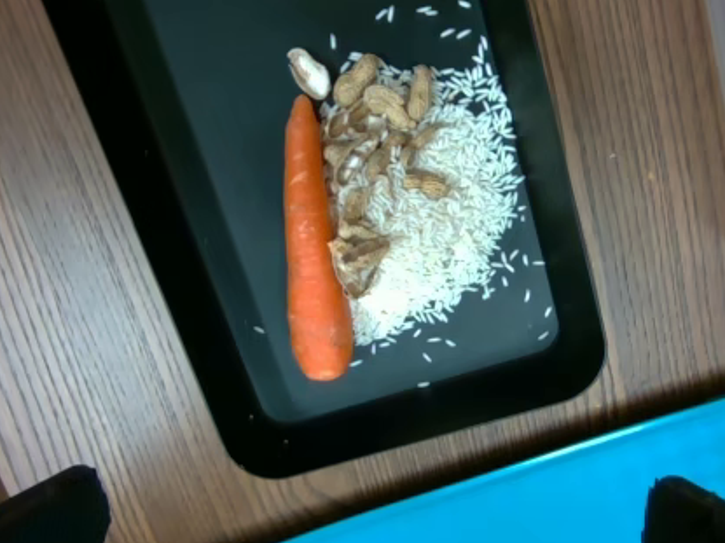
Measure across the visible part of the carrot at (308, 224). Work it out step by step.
Real size: about 13.2 cm
Edge pixels: (295, 101), (326, 378)
Size in the image = sqrt((326 - 295)^2 + (378 - 101)^2) = 279 px
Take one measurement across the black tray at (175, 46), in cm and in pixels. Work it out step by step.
Real size: about 19.3 cm
Edge pixels: (140, 235), (554, 124)
Size in the image = sqrt((554 - 140)^2 + (235 - 124)^2) = 429 px
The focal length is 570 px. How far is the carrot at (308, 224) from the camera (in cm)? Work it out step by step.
Distance = focal length * real size / size in the image = 570 * 13.2 / 279 = 27.0 cm
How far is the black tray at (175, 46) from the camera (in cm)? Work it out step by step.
Distance = focal length * real size / size in the image = 570 * 19.3 / 429 = 25.6 cm
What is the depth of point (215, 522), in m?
0.331
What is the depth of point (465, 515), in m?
0.326
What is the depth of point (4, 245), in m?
0.293
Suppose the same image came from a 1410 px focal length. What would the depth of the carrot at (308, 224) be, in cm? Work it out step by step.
Distance = focal length * real size / size in the image = 1410 * 13.2 / 279 = 66.7 cm
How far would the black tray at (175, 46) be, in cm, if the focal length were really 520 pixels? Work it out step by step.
Distance = focal length * real size / size in the image = 520 * 19.3 / 429 = 23.4 cm
